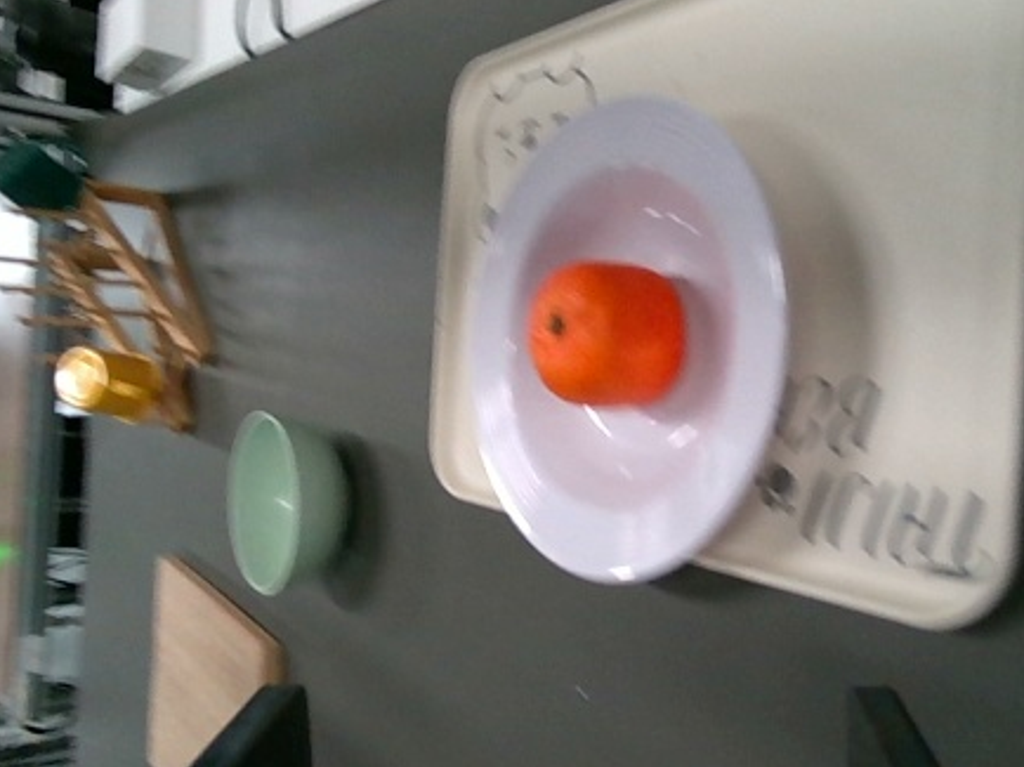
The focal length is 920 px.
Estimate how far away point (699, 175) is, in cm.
40.4
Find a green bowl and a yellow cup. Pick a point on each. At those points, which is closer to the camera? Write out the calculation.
Green bowl: at (270, 508), depth ≈ 73.2 cm
Yellow cup: at (119, 385), depth ≈ 96.3 cm
Compare the depths: 73.2 < 96.3
Answer: green bowl
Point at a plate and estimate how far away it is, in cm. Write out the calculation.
Pixel: (616, 492)
Edge pixels: (628, 100), (628, 581)
Size in pixels = 581 − 100 = 481 px
Real size ≈ 22.8 cm
Depth = focal length × real size ÷ size in pixels = 920 × 22.8 ÷ 481 = 43.6 cm
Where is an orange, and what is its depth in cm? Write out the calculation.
Pixel: (605, 319)
Edge pixels: (529, 333), (685, 333)
Size in pixels = 685 − 529 = 156 px
Real size ≈ 7.2 cm
Depth = focal length × real size ÷ size in pixels = 920 × 7.2 ÷ 156 = 42.5 cm
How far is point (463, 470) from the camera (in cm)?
56.7
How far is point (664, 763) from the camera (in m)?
0.434
